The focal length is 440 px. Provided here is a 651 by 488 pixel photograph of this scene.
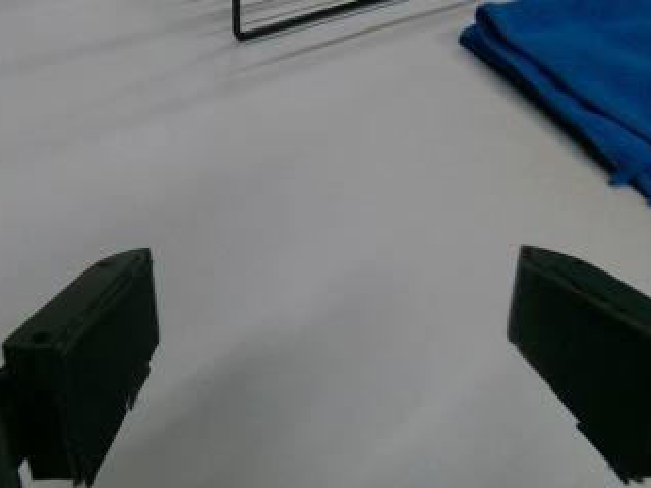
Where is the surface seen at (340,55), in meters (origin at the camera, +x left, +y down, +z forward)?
(-0.008, -0.107, 0.253)

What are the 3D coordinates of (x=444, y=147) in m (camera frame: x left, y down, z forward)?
(-0.057, -0.046, 0.218)

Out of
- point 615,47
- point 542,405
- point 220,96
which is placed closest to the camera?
point 542,405

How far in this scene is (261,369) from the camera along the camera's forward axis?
13.8 cm

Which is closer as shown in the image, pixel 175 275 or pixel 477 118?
pixel 175 275

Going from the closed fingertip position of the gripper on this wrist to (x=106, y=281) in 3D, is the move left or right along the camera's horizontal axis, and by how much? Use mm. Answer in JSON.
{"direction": "left", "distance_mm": 38}

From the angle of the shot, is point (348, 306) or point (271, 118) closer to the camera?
point (348, 306)

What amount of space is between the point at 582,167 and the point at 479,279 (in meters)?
0.098

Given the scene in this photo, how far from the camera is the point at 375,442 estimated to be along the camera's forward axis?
13.1 cm

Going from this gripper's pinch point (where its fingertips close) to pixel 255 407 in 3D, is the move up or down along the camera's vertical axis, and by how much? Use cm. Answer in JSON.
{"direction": "down", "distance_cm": 4.1}

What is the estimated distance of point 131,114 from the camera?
0.643 feet

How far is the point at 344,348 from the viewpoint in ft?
0.483

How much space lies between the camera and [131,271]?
0.262 ft

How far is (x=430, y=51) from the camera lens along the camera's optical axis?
27.0 cm

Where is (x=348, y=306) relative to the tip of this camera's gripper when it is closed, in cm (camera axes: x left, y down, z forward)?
(-0.8, 1.4, 4.3)

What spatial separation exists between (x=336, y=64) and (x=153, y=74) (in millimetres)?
99

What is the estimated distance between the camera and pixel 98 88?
20.3 cm

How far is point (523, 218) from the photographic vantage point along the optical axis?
198 mm

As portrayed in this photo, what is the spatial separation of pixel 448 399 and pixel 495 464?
2.1 cm

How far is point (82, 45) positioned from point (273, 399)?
0.208 meters

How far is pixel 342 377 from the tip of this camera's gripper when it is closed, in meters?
0.045

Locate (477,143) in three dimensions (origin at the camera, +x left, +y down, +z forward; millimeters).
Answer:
(-74, -50, 224)

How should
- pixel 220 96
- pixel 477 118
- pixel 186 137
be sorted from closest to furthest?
pixel 186 137, pixel 220 96, pixel 477 118

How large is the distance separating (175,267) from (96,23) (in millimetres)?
171

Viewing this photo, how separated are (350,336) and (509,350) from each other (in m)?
0.055

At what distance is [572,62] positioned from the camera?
0.260 m
